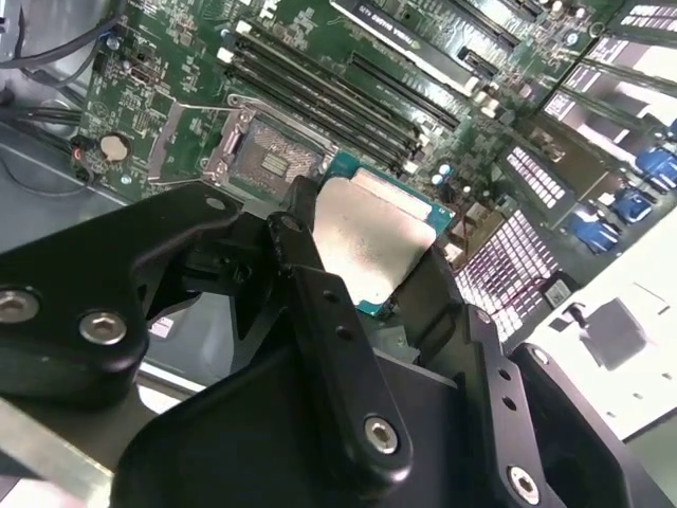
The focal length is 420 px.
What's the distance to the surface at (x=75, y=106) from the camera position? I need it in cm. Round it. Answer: About 32 cm.
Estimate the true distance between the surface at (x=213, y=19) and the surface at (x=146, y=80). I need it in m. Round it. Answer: About 0.07 m.
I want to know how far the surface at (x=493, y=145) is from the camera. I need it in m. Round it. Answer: About 0.31 m.
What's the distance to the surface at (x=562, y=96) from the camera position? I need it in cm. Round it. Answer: About 29 cm.
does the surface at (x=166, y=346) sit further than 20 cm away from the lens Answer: Yes.
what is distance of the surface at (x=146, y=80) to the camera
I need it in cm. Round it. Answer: About 30 cm.
